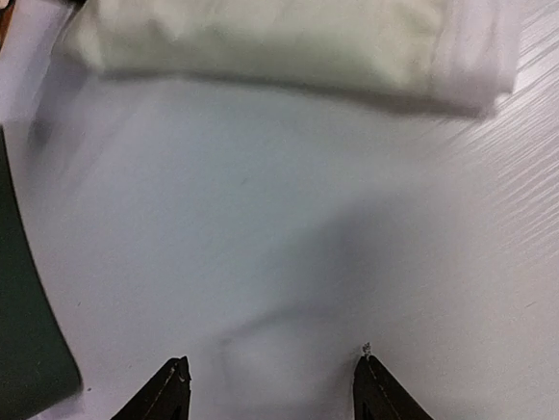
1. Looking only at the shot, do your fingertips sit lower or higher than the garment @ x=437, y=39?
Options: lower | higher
lower
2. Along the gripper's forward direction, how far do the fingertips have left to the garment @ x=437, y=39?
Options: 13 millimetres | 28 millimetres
28 millimetres
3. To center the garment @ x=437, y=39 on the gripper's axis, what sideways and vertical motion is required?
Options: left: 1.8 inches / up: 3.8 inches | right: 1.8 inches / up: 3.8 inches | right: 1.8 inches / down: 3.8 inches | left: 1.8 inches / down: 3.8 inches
right: 1.8 inches / up: 3.8 inches
